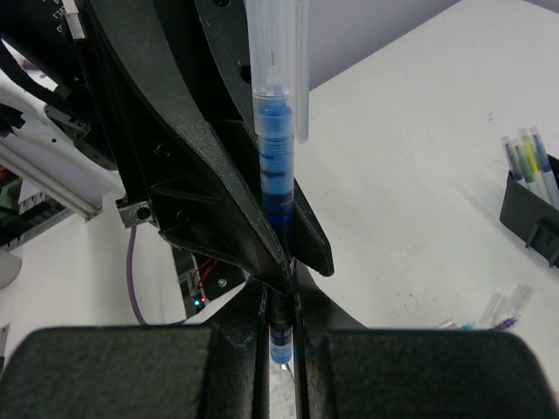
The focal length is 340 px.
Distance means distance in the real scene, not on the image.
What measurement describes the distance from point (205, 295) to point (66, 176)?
424 mm

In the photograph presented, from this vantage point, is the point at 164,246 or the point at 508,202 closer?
the point at 508,202

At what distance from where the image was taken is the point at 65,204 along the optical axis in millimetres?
733

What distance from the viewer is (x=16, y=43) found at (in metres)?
0.173

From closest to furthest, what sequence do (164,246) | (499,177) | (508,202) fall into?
(508,202), (499,177), (164,246)

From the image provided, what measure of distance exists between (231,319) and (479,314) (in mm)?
419

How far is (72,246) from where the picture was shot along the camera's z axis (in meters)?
0.748

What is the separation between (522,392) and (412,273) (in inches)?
18.15

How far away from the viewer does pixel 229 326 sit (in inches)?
2.92

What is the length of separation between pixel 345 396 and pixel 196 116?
9.3cm

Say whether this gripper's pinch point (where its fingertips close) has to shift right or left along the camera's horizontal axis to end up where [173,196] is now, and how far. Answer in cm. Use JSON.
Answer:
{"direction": "left", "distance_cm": 4.3}

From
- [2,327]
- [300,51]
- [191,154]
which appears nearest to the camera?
[300,51]

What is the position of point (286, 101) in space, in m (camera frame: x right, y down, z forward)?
(0.000, -0.028, 0.084)

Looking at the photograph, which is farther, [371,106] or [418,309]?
[371,106]

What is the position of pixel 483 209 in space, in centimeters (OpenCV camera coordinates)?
(27.3, -0.8, 47.3)

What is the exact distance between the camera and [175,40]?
0.116m

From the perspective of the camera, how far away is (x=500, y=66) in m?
0.592

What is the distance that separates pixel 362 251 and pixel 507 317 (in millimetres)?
194

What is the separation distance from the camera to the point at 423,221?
49.5cm

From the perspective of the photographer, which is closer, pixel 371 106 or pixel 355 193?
pixel 355 193

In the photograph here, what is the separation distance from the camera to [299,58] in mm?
79

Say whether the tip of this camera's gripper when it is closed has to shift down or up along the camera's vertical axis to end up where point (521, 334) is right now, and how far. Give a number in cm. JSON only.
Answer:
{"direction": "down", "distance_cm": 11.7}

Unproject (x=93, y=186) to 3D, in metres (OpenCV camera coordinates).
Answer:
(-0.431, -0.063, 0.760)

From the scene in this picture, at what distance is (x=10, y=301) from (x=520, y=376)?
0.943 meters

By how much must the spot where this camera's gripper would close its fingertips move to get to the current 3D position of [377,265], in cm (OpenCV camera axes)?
(13.0, 5.4, 33.5)

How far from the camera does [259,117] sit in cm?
8.6

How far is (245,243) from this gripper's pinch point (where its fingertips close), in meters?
0.039
